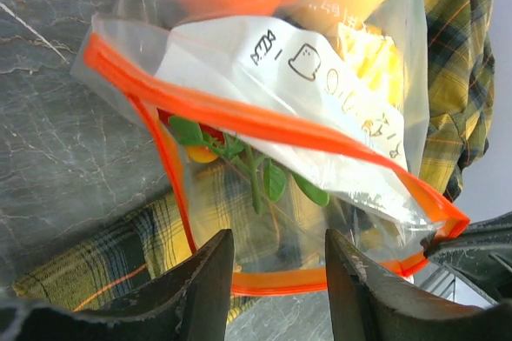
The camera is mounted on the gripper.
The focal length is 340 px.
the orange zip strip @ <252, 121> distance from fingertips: 0.068 metres.
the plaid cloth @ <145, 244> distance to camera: 0.188 metres.
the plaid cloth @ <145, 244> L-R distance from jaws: 0.074 metres left.
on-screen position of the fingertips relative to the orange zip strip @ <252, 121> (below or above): Below.
